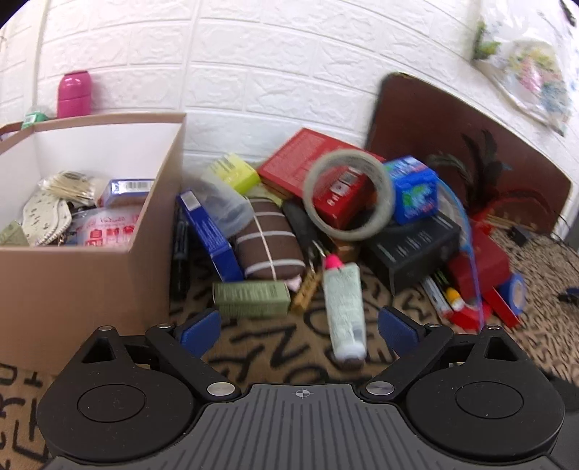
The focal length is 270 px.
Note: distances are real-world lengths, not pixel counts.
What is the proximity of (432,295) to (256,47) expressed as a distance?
1.385 feet

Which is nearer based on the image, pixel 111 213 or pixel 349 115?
pixel 111 213

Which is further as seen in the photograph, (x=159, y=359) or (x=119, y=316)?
(x=119, y=316)

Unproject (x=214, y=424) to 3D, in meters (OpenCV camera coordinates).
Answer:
(-0.018, 0.037, 0.045)

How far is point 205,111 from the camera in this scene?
372mm

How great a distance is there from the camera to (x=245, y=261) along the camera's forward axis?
232mm

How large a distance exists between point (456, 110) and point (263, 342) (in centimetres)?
51.3

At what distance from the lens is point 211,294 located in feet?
0.746

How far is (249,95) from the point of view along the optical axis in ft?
1.218

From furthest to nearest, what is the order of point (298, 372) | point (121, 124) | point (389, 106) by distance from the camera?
point (389, 106), point (121, 124), point (298, 372)

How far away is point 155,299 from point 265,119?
13.84 inches

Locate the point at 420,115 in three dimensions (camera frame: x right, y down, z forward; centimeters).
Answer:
(21.7, -23.3, 41.1)

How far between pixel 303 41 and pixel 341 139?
18.5 centimetres

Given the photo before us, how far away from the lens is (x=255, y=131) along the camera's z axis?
40.8 cm

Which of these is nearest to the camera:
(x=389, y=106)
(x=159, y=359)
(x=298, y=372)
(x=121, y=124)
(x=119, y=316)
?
(x=159, y=359)

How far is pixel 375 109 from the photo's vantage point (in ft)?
1.338

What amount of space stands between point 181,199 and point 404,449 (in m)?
0.264

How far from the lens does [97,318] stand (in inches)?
3.86

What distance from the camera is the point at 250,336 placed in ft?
0.660

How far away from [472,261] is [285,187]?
231 millimetres

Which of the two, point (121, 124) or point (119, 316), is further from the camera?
point (121, 124)

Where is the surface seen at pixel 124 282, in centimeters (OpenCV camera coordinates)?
(-7.1, 1.5, 9.2)

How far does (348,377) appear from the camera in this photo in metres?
0.187
